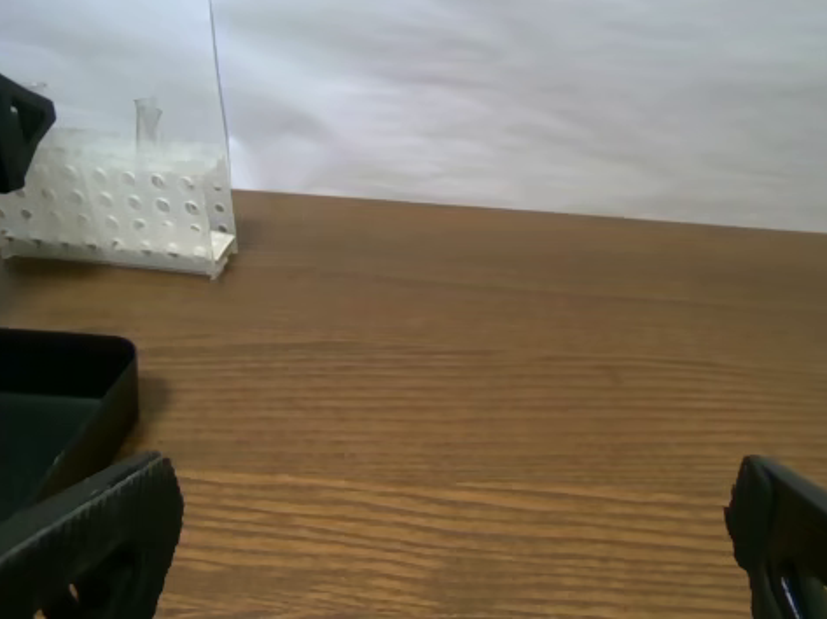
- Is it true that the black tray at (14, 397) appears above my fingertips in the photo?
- Yes
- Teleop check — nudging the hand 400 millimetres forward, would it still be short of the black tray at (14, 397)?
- No
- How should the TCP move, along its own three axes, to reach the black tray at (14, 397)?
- Left 263 millimetres, down 131 millimetres, forward 192 millimetres
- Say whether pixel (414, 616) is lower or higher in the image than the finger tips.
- Lower
